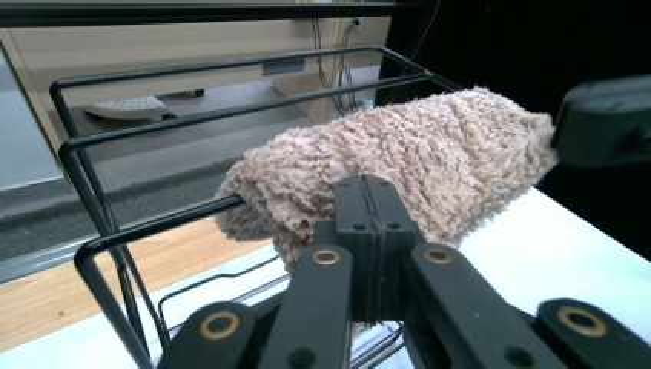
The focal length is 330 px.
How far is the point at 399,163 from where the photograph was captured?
0.114 m

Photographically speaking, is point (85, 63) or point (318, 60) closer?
point (85, 63)

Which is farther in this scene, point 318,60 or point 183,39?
point 318,60

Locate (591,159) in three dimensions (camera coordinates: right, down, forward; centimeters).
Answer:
(9.8, -0.9, 12.1)

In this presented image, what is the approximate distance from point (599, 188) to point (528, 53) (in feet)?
1.736

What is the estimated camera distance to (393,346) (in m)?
0.342

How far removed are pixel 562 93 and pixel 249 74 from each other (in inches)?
46.92

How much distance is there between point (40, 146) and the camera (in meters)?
1.108

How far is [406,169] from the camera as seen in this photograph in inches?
4.47

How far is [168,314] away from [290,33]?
132.3cm

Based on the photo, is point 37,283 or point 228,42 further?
point 228,42

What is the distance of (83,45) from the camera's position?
104.5cm

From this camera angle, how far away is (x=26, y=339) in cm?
31.6

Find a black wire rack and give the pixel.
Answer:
[100,246]

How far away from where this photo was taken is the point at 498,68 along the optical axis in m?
1.312

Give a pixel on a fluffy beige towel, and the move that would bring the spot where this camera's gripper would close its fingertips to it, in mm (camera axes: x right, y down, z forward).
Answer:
[430,154], offset (30, -19, 13)

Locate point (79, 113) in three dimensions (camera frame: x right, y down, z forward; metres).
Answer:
(-1.202, -0.349, 1.608)

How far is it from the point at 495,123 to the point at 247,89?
82.37 inches

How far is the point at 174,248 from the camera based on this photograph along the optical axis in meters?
0.422
